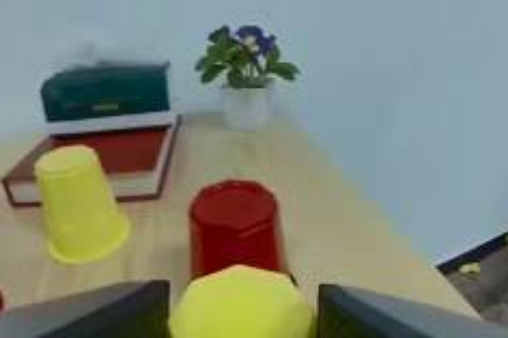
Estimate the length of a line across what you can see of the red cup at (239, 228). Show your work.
Physical size ~ 4.7 cm
Opposite edges: (188, 231), (280, 227)
Size in the image = sqrt((280 - 188)**2 + (231 - 227)**2) = 92 px
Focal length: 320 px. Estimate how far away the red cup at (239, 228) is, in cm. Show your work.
Depth = focal length * physical size / size in the image = 320 * 4.7 / 92 = 16.3 cm
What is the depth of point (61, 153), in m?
0.24
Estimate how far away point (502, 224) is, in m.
1.00
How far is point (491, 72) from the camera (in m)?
0.74
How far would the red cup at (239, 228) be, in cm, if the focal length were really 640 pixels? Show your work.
Depth = focal length * physical size / size in the image = 640 * 4.7 / 92 = 32.7 cm
